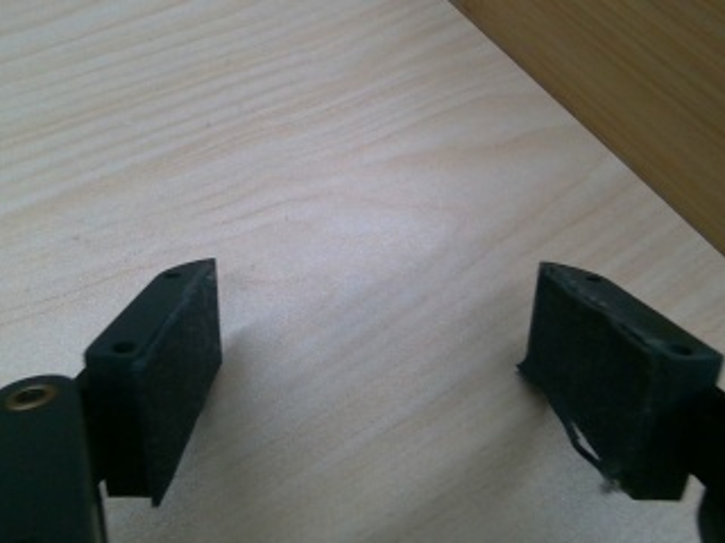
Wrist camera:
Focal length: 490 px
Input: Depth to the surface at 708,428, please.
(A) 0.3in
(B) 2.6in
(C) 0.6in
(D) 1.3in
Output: (B) 2.6in
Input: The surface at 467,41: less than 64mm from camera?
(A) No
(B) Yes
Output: (A) No
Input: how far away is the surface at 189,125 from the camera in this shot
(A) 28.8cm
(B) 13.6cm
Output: (B) 13.6cm
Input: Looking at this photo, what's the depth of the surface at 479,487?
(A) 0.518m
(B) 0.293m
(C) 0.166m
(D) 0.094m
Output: (D) 0.094m
